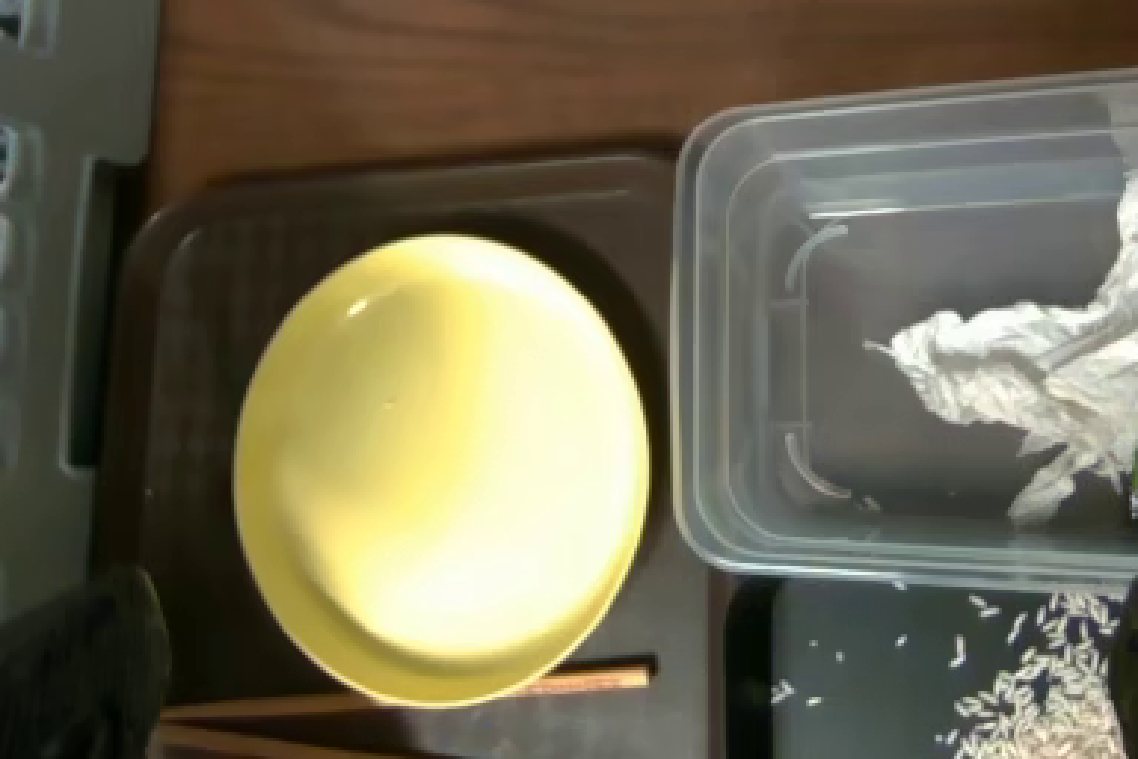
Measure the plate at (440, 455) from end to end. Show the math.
True size ≈ 18.6 cm
Endpoints: (441, 235), (441, 704)
Size in pixels = 704 - 235 = 469 px
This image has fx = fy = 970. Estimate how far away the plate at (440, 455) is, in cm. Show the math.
Distance = focal length · true size / size in pixels = 970 · 18.6 / 469 = 38.5 cm
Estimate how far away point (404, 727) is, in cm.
39.3
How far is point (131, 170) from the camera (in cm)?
47.4
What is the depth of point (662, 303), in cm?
38.5
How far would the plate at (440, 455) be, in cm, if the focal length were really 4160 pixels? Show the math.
Distance = focal length · true size / size in pixels = 4160 · 18.6 / 469 = 165.0 cm
